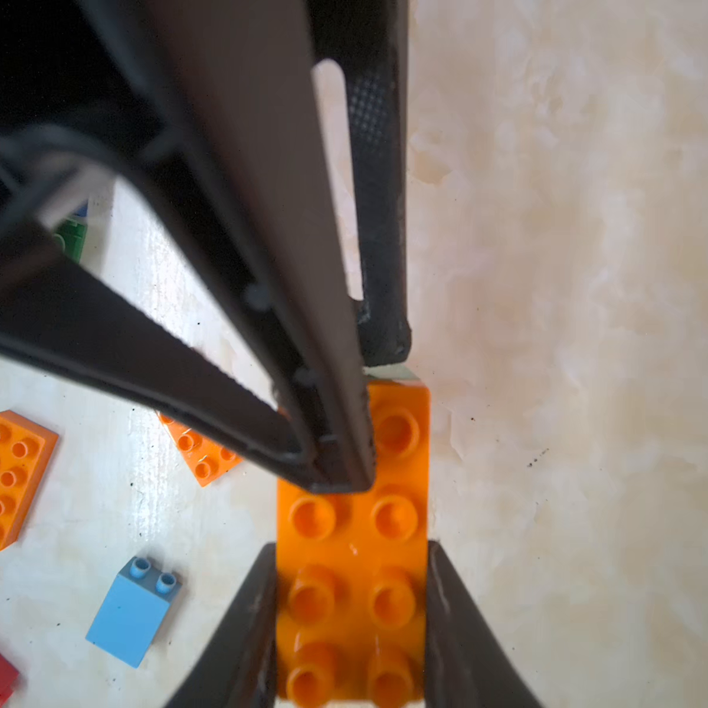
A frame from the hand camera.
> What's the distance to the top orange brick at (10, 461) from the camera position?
21.4 cm
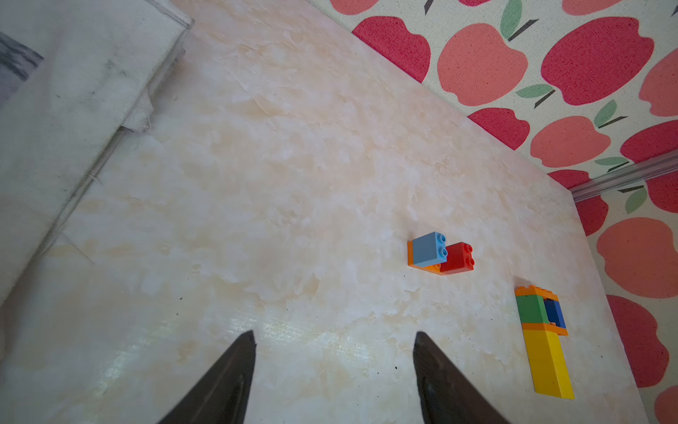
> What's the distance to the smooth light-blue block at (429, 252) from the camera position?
28.3 cm
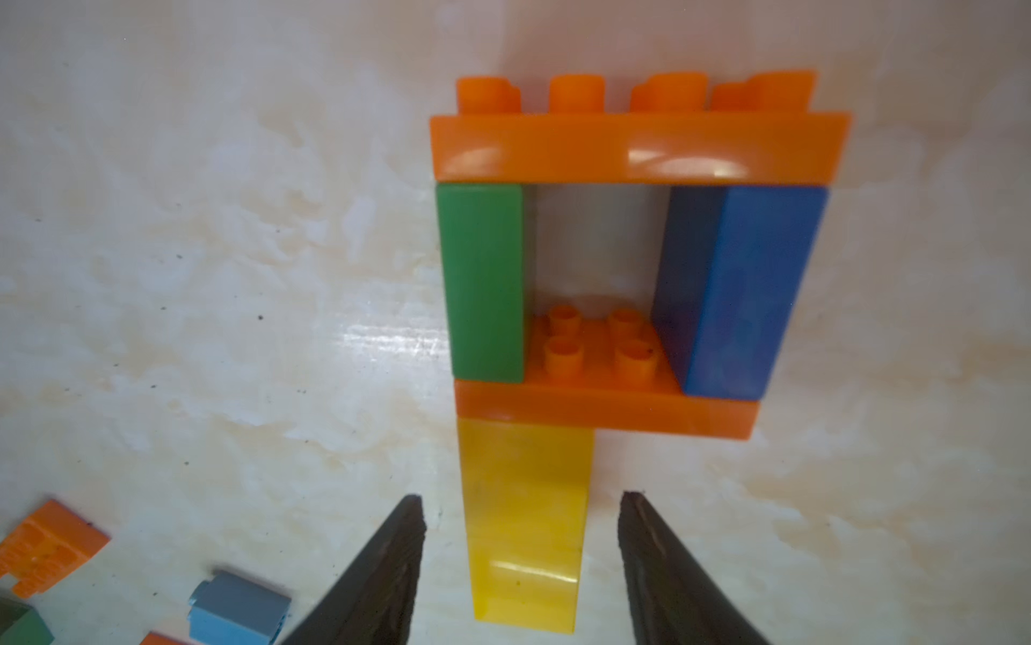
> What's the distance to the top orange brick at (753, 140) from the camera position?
5.6 cm
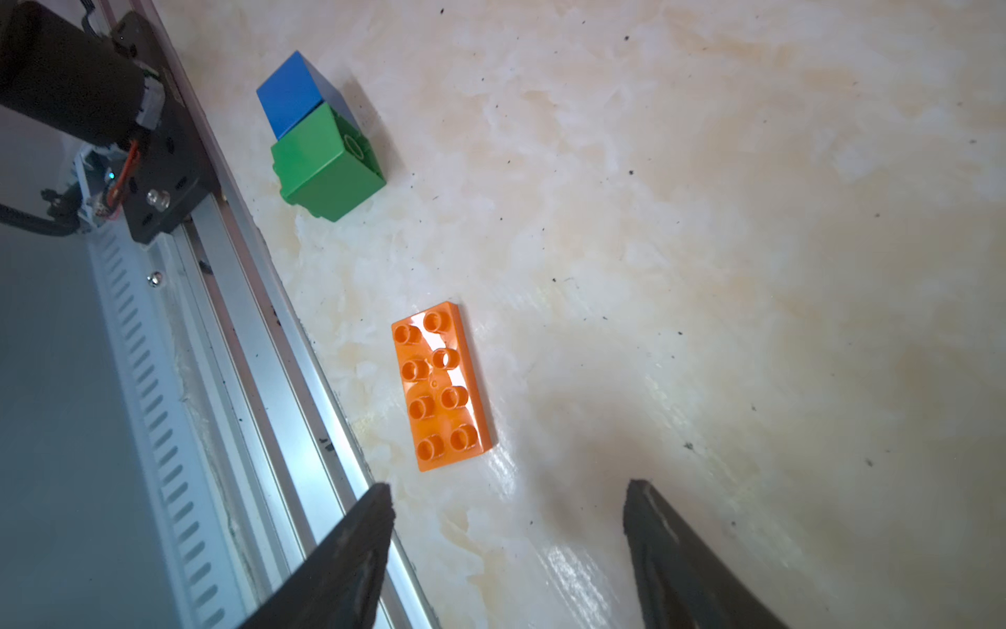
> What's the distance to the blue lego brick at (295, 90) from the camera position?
18.2 cm
